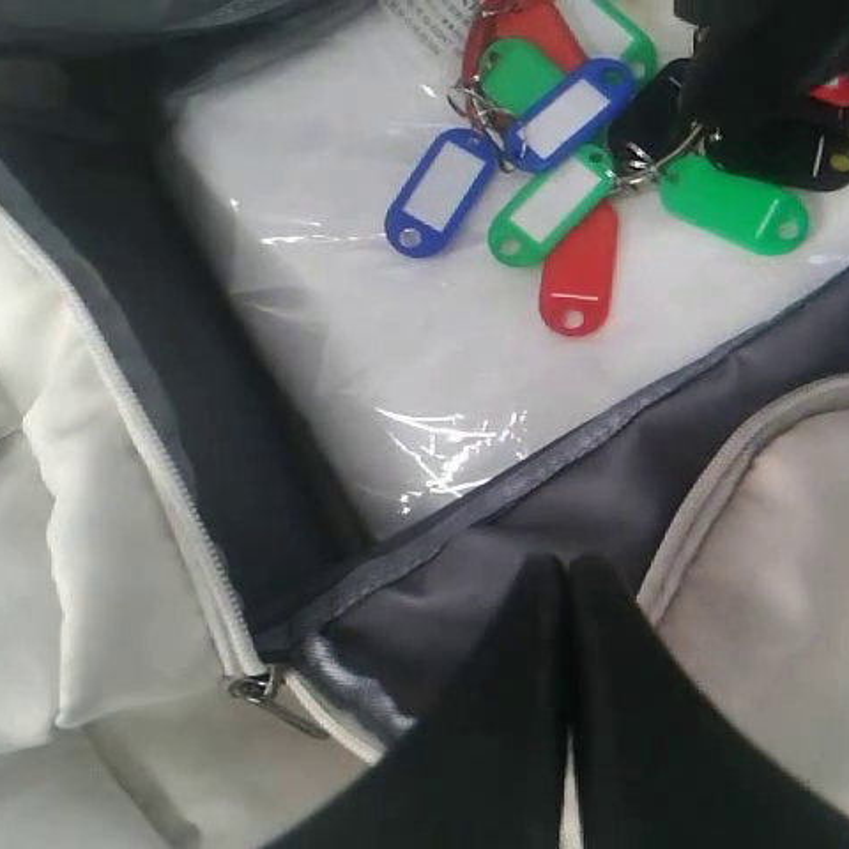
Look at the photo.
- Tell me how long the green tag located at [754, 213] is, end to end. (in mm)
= 45
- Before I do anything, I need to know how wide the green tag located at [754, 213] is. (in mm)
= 18
